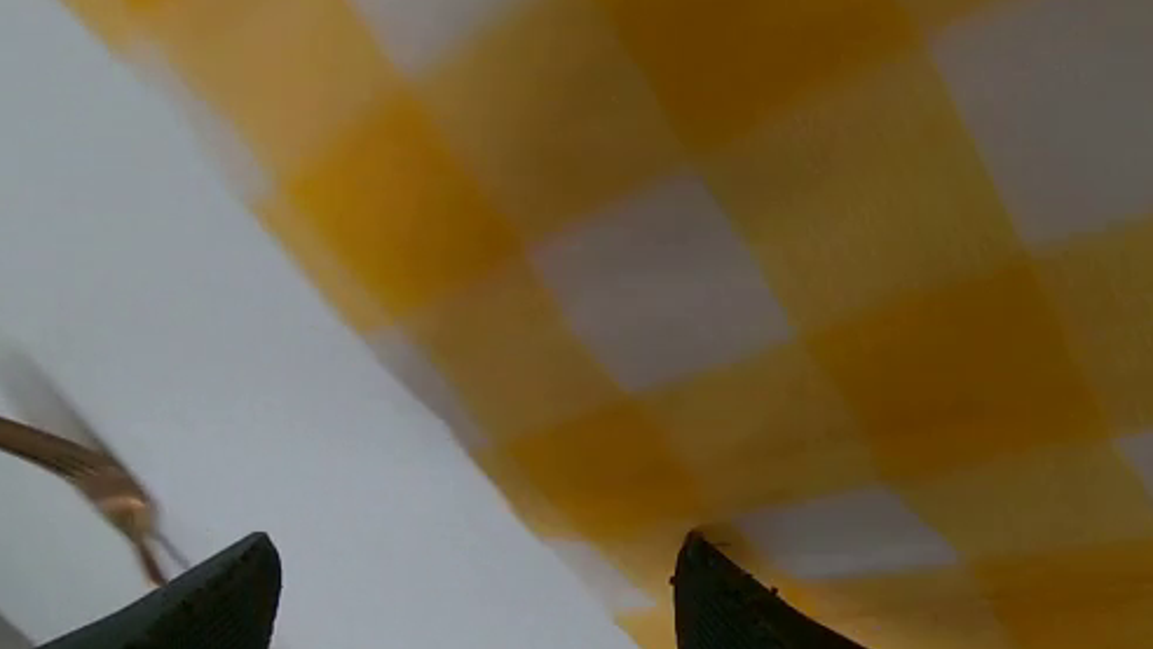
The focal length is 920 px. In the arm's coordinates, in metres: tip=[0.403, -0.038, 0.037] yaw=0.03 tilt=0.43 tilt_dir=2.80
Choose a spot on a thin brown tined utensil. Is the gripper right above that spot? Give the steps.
Thin brown tined utensil: pixel (87, 467)
Where the gripper would land: (536, 442)
Offset right in the image ≈ -0.125 m
Offset up in the image ≈ -0.053 m
Image right, in the arm's axes = (cos(yaw), sin(yaw)) = (cos(0.03), sin(0.03)) = (1.000, 0.030)
Image up, in the arm's axes = (-sin(yaw), cos(yaw)) = (-0.030, 1.000)
Move = offset right × image right + offset up × image up = -0.125 × (1.000, 0.030) + (-0.053) × (-0.030, 1.000) = (-0.123, -0.057) m
Target = tip + move = (0.403, -0.038) + (-0.123, -0.057) = (0.280, -0.095) m
Distance to move = √((-0.123)² + (-0.057)²) = 0.136 m
Lined up (within 0.02 m)? 0.136 ≥ 0.02, so no
